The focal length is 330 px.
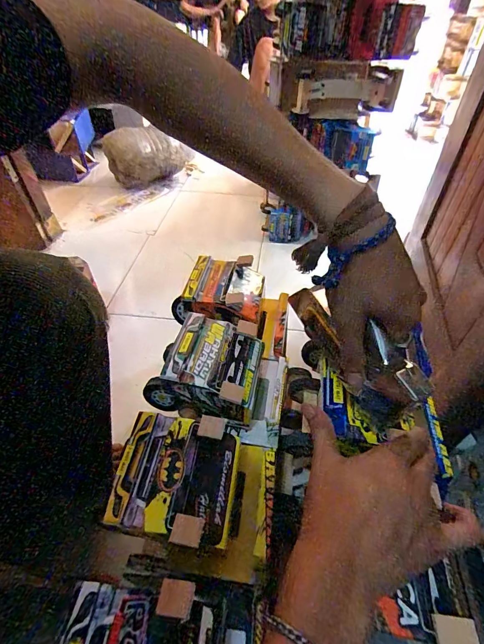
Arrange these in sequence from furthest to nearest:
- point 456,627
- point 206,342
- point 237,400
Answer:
point 206,342
point 237,400
point 456,627

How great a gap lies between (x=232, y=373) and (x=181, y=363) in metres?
0.057

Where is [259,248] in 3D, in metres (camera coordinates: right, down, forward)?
(0.058, -0.249, 1.129)

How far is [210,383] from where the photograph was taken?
1.165ft

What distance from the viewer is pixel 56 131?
4.481 ft

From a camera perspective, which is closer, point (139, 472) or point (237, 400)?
point (139, 472)

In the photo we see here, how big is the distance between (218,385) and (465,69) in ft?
6.053

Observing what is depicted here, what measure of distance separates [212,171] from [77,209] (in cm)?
57.7

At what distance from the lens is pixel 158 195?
1351mm

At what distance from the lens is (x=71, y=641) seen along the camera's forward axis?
0.711ft

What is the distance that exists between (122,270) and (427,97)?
67.22 inches

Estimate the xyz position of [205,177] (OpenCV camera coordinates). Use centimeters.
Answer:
(-16.3, -63.9, 147.3)

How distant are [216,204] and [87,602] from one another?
4.116ft

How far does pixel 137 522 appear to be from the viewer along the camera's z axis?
27.0 cm

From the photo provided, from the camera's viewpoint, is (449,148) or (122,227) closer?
(449,148)

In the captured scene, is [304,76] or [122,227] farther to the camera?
[122,227]

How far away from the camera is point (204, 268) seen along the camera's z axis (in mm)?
493

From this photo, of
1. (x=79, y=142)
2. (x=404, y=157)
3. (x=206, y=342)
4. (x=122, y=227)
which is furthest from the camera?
(x=404, y=157)

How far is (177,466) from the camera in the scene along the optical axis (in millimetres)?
301

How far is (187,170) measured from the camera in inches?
57.96

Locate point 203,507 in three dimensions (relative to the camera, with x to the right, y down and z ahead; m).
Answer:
(-0.033, 0.161, 0.288)

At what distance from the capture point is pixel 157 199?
52.45 inches
